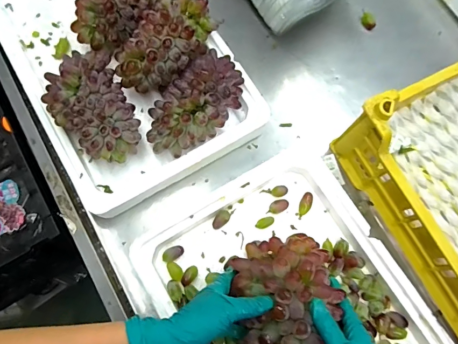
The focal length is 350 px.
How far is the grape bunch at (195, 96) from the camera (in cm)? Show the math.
Edge pixels: (152, 148), (235, 66)
Actual span ≈ 16.8 cm
Span in pixels = sqrt((235 - 152)^2 + (148 - 66)^2) = 117 px
Depth = focal length * actual span / span in pixels = 350 * 16.8 / 117 = 50.3 cm
